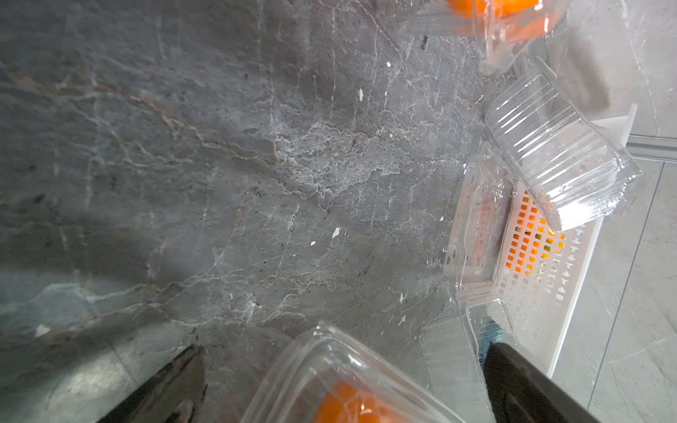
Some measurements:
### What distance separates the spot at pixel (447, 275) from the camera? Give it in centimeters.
30.5 cm

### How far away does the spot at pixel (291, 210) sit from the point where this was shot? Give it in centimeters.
13.2 cm

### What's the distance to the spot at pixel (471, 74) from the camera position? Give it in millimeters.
229 mm

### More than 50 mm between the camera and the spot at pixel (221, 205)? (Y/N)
Y

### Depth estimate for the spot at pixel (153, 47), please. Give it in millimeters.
82 mm

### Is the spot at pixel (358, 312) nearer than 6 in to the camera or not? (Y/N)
N

